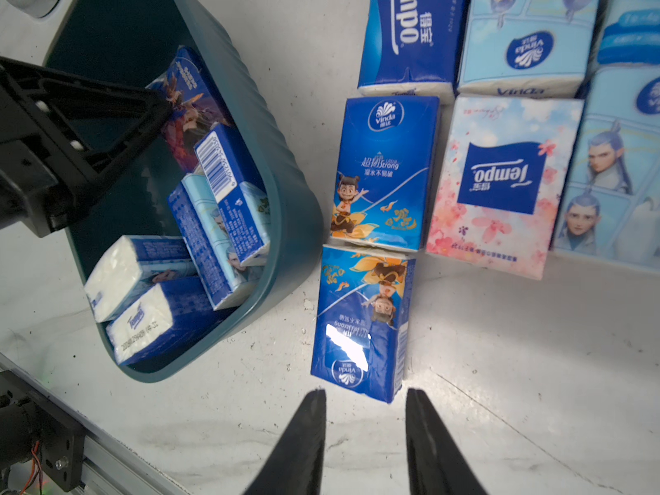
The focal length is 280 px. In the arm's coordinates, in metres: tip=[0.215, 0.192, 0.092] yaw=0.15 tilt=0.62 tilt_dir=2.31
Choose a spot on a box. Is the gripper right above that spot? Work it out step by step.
Box: at (366, 277)
Spot straight below the gripper: (409, 348)
Gap right in the picture ≈ -0.019 m
Gap up in the picture ≈ 0.038 m
Picture right, in the arm's axes = (cos(yaw), sin(yaw)) = (cos(0.15), sin(0.15)) = (0.989, 0.149)
Picture up, in the arm's axes = (-sin(yaw), cos(yaw)) = (-0.149, 0.989)
Move = gap right · picture right + gap up · picture up = -0.019 · (0.989, 0.149) + 0.038 · (-0.149, 0.989) = (-0.024, 0.035) m
Goal = tip + move = (0.215, 0.192) + (-0.024, 0.035) = (0.191, 0.227) m
Length of the move = √((-0.024)² + 0.035²) = 0.042 m
Lined up (within 0.02 m)? 0.042 ≥ 0.02, so no
